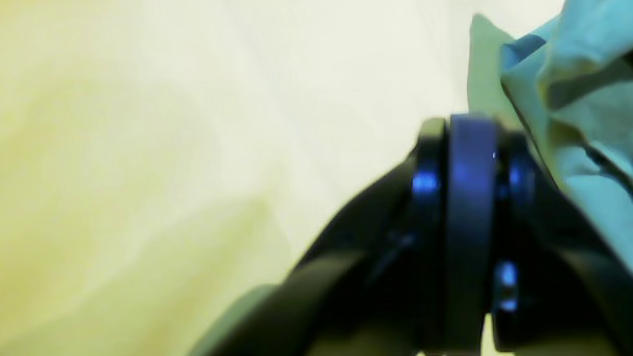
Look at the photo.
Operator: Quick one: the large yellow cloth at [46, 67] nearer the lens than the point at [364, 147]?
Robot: yes
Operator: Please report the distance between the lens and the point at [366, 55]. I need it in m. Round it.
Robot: 0.24 m
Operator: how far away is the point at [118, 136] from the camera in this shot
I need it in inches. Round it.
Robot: 7 in
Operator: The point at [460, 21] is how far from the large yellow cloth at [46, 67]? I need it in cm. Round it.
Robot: 19 cm
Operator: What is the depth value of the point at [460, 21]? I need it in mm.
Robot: 288 mm
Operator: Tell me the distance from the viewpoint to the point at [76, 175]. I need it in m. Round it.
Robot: 0.17 m
